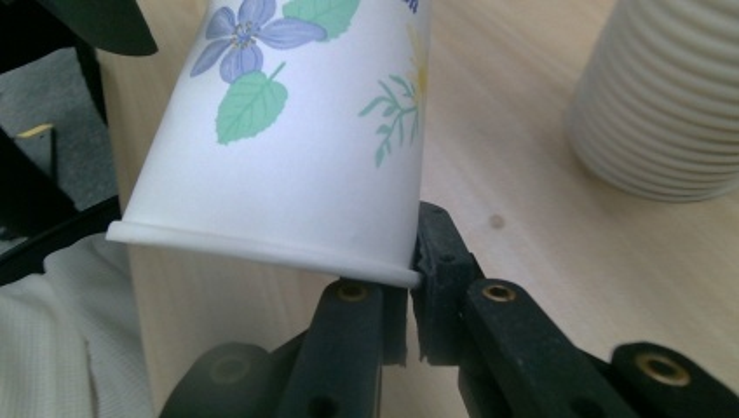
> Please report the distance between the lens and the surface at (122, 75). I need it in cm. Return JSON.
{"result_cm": 24.1}
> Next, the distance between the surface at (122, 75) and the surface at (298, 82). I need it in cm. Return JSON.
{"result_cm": 23.0}
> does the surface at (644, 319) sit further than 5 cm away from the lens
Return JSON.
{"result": true}
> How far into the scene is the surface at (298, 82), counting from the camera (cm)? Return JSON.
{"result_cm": 7.2}
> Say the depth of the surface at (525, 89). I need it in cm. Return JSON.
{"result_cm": 18.5}
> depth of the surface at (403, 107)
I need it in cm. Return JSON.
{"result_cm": 8.3}
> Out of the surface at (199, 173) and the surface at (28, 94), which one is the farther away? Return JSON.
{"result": "surface at (28, 94)"}
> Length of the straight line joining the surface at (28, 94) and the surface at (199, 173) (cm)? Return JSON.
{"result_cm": 190.6}
